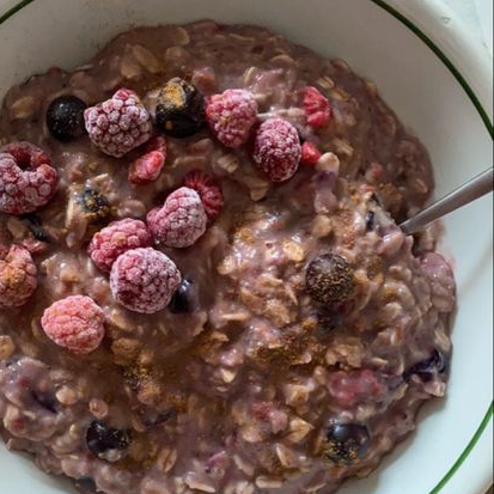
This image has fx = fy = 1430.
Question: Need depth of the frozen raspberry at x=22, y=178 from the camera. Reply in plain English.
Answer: Roughly 0.392 m.

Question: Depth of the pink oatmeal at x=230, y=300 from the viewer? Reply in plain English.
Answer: Roughly 0.396 m.

